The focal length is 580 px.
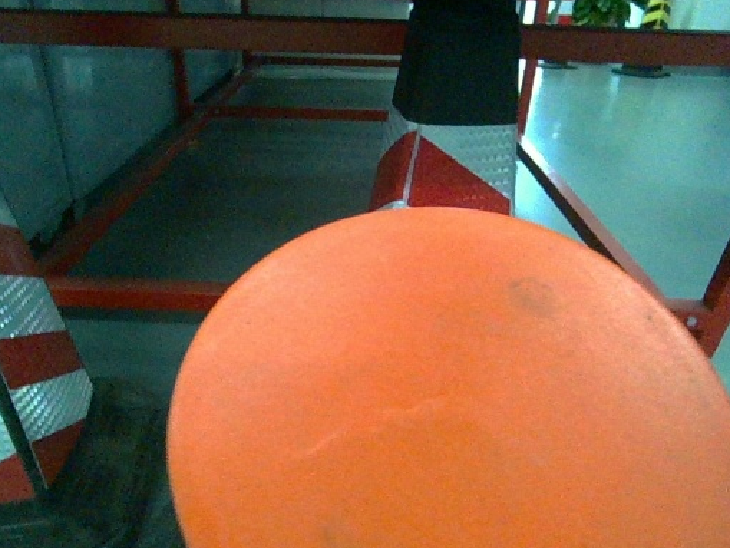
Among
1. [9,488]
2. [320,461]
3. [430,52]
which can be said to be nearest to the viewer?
[320,461]

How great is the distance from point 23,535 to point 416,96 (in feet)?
2.08

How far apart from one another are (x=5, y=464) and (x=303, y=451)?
0.69m

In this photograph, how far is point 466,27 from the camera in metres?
0.52

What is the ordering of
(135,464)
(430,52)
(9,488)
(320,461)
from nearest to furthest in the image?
(320,461) → (430,52) → (9,488) → (135,464)

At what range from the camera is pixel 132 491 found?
0.70 m

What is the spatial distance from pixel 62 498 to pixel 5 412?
14.6 centimetres

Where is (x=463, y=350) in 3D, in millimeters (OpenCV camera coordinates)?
(12, 10, 71)

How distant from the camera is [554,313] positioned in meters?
0.07

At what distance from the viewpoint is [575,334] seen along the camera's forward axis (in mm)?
73

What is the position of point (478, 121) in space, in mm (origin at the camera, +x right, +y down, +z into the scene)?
(103, -140, 543)

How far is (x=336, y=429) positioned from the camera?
67 millimetres

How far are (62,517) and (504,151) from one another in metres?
0.64

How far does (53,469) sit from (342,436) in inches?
28.32

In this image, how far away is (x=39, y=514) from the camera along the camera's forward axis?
633mm

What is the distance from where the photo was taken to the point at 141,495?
2.341 feet

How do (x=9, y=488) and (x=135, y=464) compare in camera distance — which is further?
(x=135, y=464)

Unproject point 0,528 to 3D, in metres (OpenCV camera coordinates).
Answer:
(-0.414, 0.290, 0.621)

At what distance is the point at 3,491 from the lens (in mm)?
613

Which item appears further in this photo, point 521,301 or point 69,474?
point 69,474

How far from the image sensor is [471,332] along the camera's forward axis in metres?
0.07
